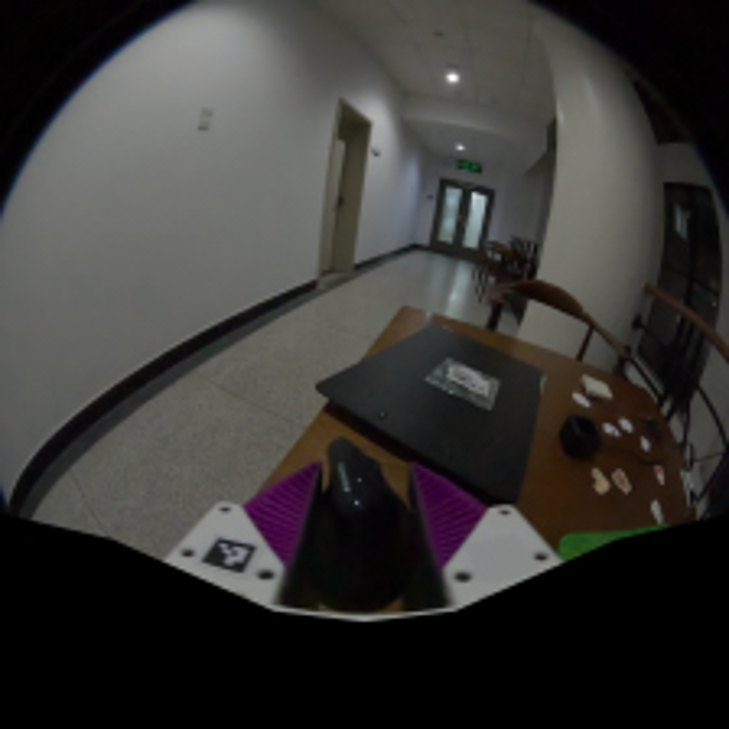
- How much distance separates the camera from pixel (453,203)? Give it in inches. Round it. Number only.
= 223
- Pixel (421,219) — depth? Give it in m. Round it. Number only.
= 6.10
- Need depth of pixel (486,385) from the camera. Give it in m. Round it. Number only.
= 0.35
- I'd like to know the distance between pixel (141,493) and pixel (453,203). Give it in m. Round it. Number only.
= 7.14
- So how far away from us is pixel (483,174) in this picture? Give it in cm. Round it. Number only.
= 506
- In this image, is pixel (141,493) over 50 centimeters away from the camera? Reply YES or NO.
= YES
